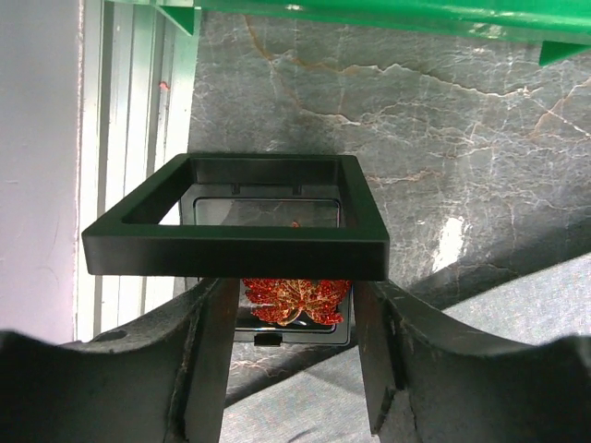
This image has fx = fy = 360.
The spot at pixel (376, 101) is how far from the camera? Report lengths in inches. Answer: The depth is 5.6 inches.
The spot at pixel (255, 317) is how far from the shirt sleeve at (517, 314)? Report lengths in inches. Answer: Best guess: 4.3 inches.
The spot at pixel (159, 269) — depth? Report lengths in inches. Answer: I'd estimate 3.6 inches.
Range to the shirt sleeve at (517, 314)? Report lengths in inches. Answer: Around 5.8 inches.
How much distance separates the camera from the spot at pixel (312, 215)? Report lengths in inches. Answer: Looks like 5.9 inches.
